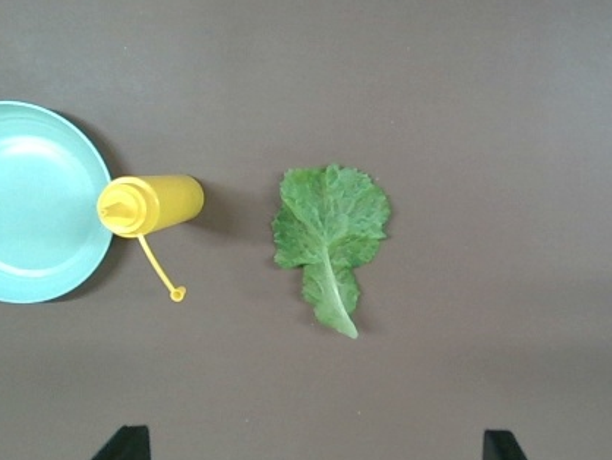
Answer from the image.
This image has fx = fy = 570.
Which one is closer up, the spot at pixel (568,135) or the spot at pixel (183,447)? the spot at pixel (568,135)
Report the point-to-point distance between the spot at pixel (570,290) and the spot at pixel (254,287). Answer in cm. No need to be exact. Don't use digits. thirty-three centimetres
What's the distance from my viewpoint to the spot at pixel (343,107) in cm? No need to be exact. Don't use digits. fifty-six centimetres
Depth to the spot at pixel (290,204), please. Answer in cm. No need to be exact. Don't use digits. fifty-six centimetres
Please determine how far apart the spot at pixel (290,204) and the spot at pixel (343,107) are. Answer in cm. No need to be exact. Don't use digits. eleven centimetres
